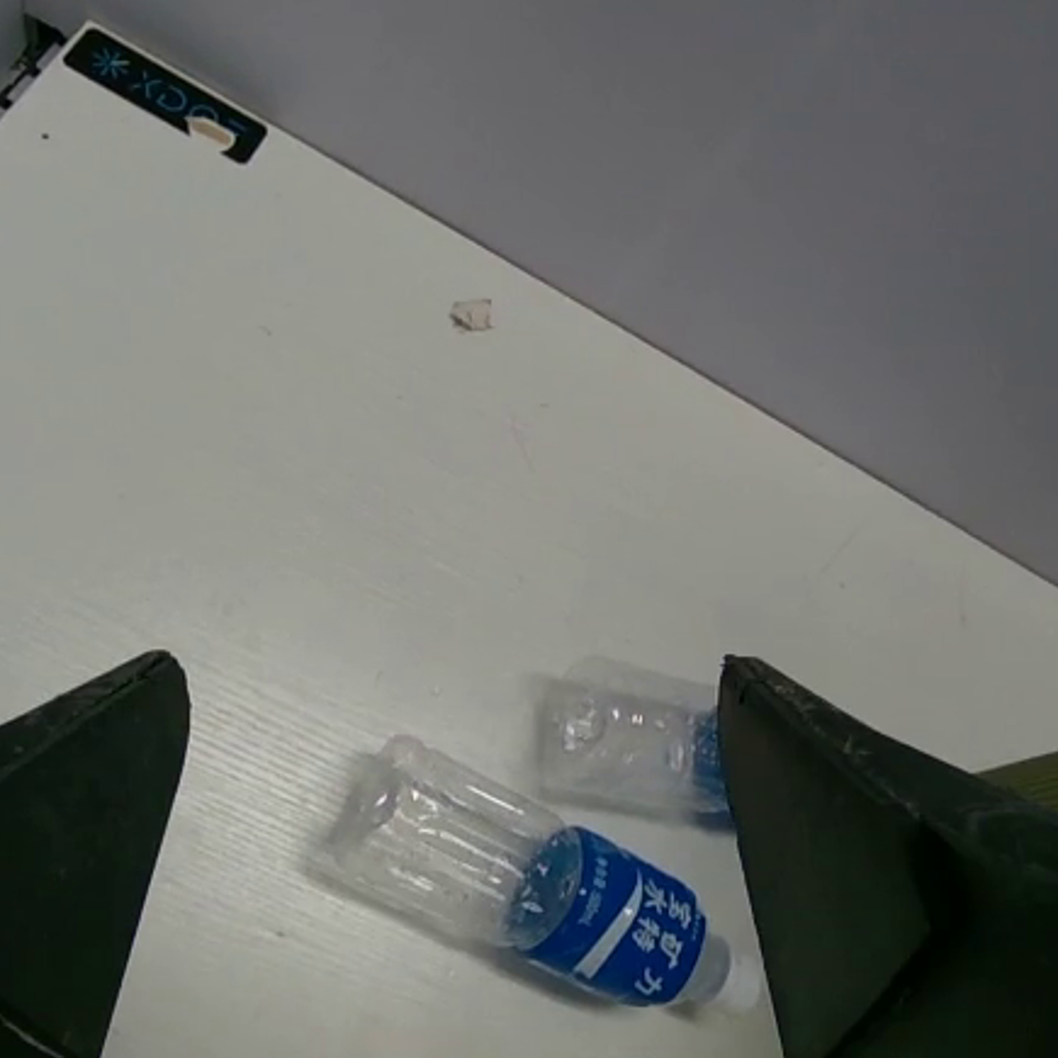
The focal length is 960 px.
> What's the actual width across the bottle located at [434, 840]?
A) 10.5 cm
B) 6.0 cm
B
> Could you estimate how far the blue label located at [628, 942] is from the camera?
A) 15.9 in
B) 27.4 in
A
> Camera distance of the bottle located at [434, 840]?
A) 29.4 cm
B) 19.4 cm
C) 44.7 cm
C
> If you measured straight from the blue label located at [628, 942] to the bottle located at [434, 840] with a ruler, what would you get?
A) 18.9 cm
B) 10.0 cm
B
